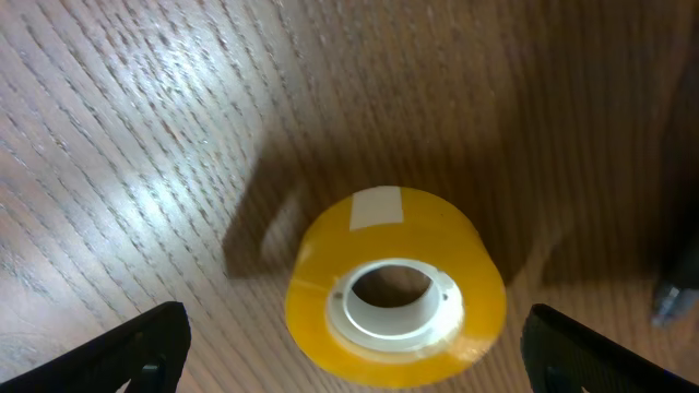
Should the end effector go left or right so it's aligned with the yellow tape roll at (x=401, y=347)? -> right
